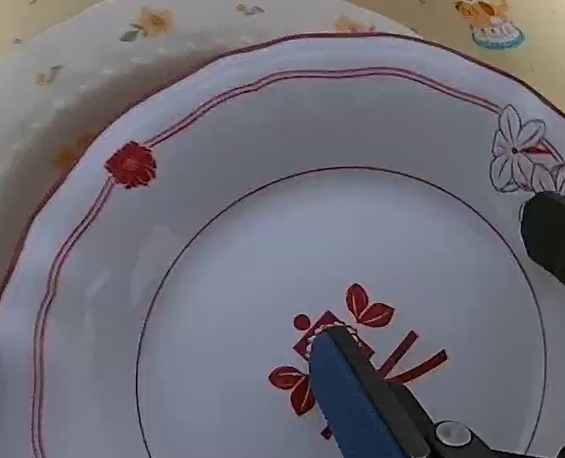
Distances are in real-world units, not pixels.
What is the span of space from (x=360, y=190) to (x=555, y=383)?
0.282 ft

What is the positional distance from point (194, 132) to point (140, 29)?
0.039 meters

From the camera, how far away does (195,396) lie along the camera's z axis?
123 mm

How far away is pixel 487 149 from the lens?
0.440 feet

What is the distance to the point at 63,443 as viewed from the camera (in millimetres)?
103

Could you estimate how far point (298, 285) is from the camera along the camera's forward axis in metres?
0.135

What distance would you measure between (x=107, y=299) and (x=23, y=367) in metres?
0.027

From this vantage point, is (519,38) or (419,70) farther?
(519,38)

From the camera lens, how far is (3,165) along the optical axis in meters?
0.115

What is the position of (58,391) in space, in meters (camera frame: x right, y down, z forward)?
(-0.051, 0.040, 0.106)

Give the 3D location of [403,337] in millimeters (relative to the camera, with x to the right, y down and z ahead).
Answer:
(35, 30, 137)

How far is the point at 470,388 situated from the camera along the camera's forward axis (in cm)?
13.5

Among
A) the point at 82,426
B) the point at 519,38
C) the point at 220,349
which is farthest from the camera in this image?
the point at 519,38

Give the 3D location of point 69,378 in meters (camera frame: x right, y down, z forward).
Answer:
(-0.049, 0.037, 0.108)

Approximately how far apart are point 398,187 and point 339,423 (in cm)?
6.8

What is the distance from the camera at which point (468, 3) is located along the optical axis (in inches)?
8.64

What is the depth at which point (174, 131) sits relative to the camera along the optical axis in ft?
0.391

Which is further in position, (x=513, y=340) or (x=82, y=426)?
(x=513, y=340)

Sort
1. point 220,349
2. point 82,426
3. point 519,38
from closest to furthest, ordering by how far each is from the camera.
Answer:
point 82,426
point 220,349
point 519,38

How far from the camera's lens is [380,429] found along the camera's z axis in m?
0.085

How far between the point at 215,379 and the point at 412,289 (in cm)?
5.9

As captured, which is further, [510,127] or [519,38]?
[519,38]
